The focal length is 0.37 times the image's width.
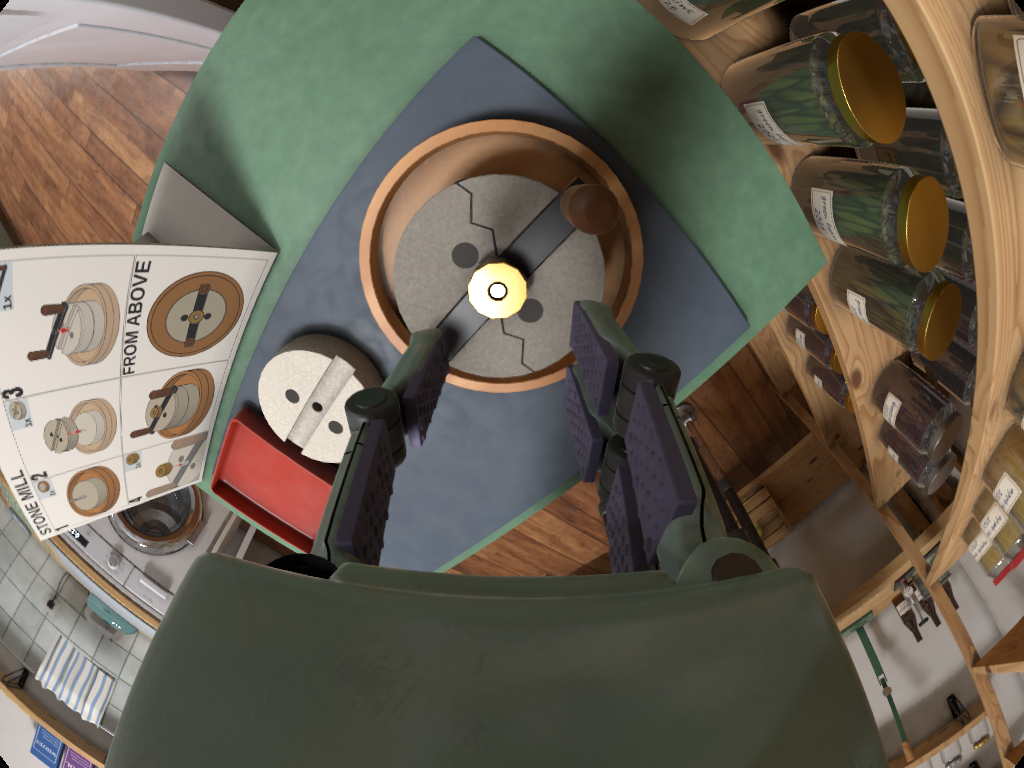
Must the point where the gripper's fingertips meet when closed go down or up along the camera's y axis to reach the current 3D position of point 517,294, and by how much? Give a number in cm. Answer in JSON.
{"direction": "up", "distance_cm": 4.7}

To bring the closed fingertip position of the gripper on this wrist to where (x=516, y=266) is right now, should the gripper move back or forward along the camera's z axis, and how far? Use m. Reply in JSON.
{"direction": "forward", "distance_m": 0.074}

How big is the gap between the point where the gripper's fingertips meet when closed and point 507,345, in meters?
0.114

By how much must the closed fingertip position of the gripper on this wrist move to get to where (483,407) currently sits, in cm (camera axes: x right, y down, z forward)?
(-2.6, 2.6, 23.9)

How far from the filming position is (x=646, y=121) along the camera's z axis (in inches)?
9.68

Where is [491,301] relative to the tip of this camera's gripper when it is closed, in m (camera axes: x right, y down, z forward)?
(-0.010, -0.043, 0.079)

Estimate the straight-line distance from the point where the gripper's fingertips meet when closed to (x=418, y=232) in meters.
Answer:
0.124

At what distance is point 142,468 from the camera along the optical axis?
0.312 m

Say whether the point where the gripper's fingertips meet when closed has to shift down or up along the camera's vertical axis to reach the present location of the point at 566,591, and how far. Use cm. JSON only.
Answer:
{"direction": "down", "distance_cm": 2.8}

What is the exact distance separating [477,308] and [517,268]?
32 mm

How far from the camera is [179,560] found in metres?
0.958

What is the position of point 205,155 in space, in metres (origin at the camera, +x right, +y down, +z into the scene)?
(-0.298, -0.222, 0.237)

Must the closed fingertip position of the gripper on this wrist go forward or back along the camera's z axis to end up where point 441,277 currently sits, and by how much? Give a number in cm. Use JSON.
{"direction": "forward", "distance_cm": 8.9}

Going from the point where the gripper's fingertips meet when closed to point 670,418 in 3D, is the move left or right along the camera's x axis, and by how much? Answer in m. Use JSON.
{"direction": "right", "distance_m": 0.033}

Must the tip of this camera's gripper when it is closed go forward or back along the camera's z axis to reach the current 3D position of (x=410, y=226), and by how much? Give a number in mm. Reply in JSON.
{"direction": "forward", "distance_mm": 72}

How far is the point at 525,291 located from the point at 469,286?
3.1 cm

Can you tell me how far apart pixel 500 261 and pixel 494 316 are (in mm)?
32

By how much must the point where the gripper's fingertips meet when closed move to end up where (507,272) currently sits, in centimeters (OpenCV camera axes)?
(-0.1, -5.7, 7.1)

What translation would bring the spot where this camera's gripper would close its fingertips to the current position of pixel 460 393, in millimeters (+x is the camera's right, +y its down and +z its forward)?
(-48, 12, 231)

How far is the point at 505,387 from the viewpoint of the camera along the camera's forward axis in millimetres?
312
